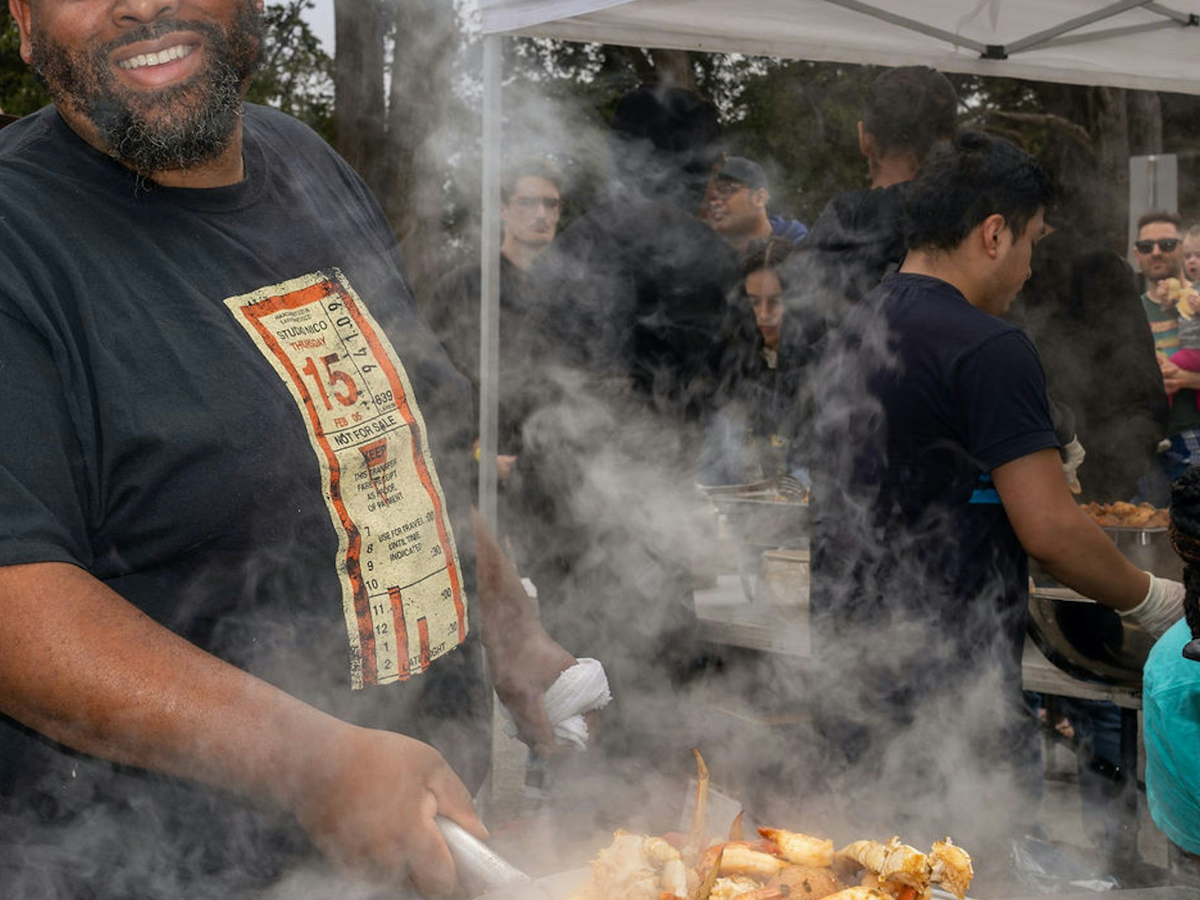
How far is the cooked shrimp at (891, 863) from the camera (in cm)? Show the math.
Opposite edges: (851, 842), (932, 881)
True size: about 7.4 cm
Apparent size = sqrt((932 - 851)^2 + (881 - 842)^2) = 90 px
Focal length: about 1640 px
Depth = focal length * true size / apparent size = 1640 * 7.4 / 90 = 134.8 cm
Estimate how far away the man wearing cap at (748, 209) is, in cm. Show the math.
Opposite edges: (723, 158), (791, 247)
True size: about 32.7 cm
Apparent size = sqrt((791 - 723)^2 + (247 - 158)^2) = 112 px
Depth = focal length * true size / apparent size = 1640 * 32.7 / 112 = 478.8 cm
